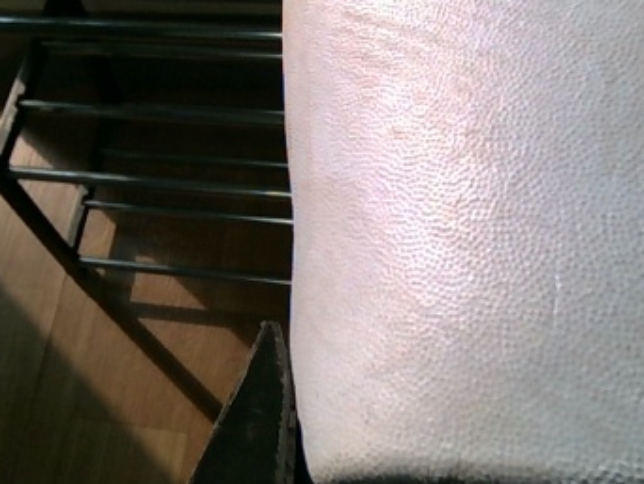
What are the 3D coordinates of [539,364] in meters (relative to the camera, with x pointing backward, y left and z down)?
(-0.067, -0.018, 0.010)

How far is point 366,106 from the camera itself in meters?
0.080

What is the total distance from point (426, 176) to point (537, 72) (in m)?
0.015

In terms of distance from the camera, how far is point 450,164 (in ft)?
0.242

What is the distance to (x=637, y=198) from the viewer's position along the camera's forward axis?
0.068m

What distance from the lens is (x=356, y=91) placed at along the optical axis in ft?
0.267

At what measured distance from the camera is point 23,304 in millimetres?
735

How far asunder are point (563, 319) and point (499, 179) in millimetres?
14

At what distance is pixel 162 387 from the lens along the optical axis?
70.2 centimetres

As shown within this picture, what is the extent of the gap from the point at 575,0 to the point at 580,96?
1.2 cm

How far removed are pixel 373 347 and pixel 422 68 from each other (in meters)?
0.029

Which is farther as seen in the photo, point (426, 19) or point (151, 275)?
point (151, 275)

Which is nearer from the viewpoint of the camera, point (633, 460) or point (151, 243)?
point (633, 460)

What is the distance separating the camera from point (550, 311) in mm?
67

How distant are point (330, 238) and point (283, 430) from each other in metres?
0.020

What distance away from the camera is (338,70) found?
8.4cm

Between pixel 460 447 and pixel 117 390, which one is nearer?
pixel 460 447

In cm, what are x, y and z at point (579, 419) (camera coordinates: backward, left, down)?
(-6.5, -2.1, 1.4)

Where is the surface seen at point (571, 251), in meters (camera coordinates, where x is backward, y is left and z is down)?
(-0.068, -0.022, 0.001)

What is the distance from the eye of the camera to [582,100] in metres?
0.072
